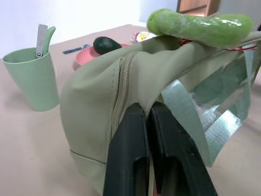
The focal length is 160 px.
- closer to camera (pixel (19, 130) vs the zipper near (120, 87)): the zipper near (120, 87)
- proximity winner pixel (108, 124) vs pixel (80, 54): pixel (108, 124)
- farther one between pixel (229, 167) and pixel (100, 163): pixel (229, 167)
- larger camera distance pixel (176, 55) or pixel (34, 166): pixel (34, 166)
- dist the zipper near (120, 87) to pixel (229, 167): 19.6 centimetres
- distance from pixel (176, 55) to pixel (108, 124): 7.0 centimetres
